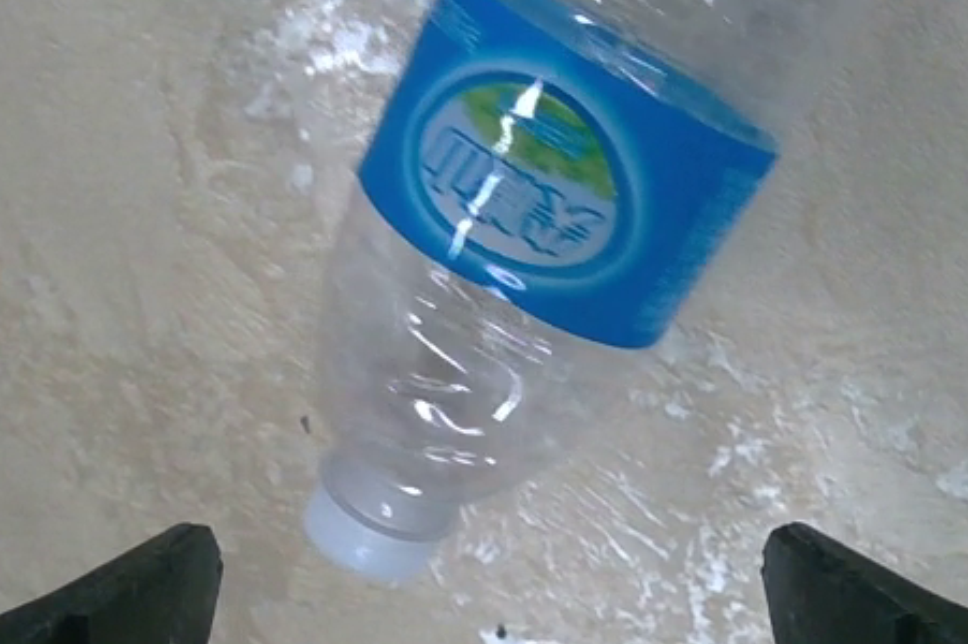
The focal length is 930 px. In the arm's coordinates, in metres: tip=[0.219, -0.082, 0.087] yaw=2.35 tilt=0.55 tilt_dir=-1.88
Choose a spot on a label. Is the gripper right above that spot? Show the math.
Label: at (561, 172)
Going straight down, the gripper lands at: (583, 389)
Offset right in the picture ≈ 0.007 m (measured parallel to the ground, though from here the point appears left of the landing spot)
Offset up in the picture ≈ 0.057 m
Picture right, in the arm's axes = (cos(yaw), sin(yaw)) = (cos(2.35), sin(2.35)) = (-0.703, 0.711)
Picture up, in the arm's axes = (-sin(yaw), cos(yaw)) = (-0.711, -0.703)
Move = offset right · picture right + offset up · picture up = 0.007 · (-0.703, 0.711) + 0.057 · (-0.711, -0.703) = (-0.045, -0.035) m
New position = tip + move = (0.219, -0.082) + (-0.045, -0.035) = (0.174, -0.117) m
Distance to move = √((-0.045)² + (-0.035)²) = 0.057 m
Lined up (within 0.02 m)? 0.057 ≥ 0.02, so no
